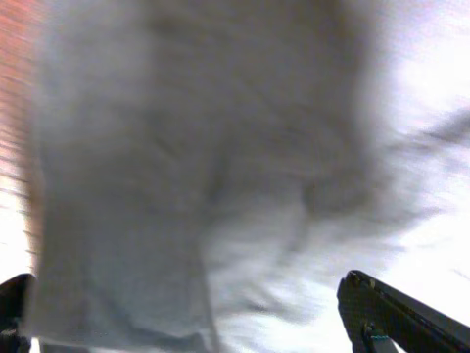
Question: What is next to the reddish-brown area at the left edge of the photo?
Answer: A grey, cloth-like fold is next to the reddish-brown area.

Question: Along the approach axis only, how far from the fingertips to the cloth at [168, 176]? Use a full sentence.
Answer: Only counting the approach direction, the cloth at [168, 176] is forward of the fingertip plane by 4.5 centimetres.

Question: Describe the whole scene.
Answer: A blurry close-up shows soft, crumpled material in grey and white filling most of the view. A strip of reddish-brown shows along the left edge. The dark tips of a gripper reach in at the bottom corners.

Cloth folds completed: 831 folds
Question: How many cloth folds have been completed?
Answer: 831 folds

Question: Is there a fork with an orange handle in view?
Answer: No, there isn't one.

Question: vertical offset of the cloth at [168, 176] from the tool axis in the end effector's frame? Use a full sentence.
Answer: In the eye-in-hand camera, the up/down gap between the gripper's aim and the cloth at [168, 176] is 1.5 centimetres up.

